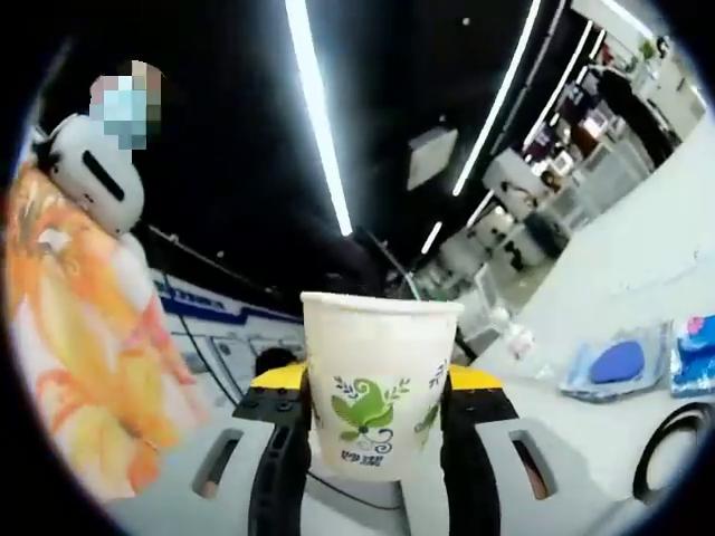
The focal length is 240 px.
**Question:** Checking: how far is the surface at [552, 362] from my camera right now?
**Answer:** 34.7 cm

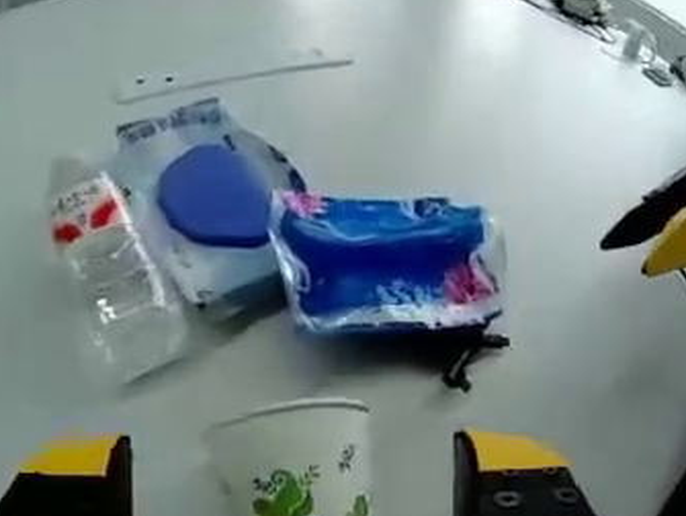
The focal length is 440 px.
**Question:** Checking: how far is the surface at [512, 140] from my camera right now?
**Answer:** 45.3 cm

